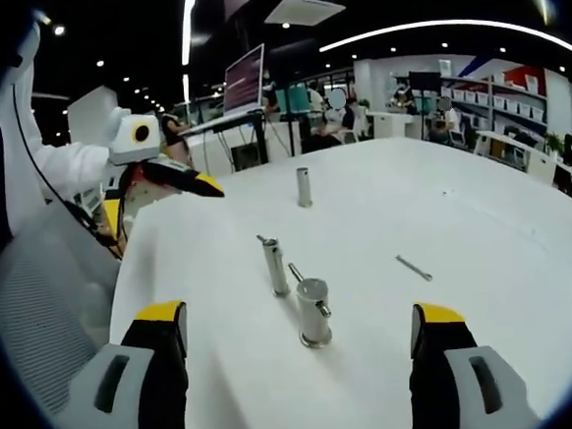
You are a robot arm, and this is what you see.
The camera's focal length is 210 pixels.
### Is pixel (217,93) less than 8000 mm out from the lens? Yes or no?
yes

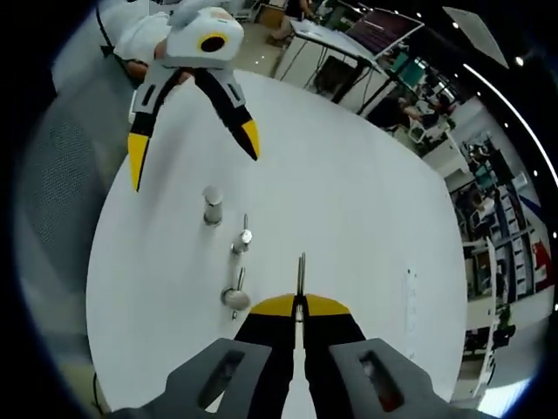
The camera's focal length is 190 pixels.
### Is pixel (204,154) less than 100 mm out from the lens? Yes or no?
no

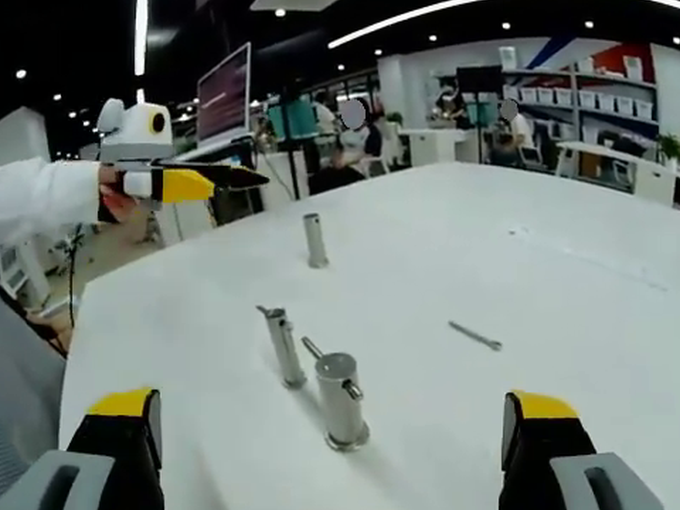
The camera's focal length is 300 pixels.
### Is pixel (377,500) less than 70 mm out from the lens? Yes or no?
no

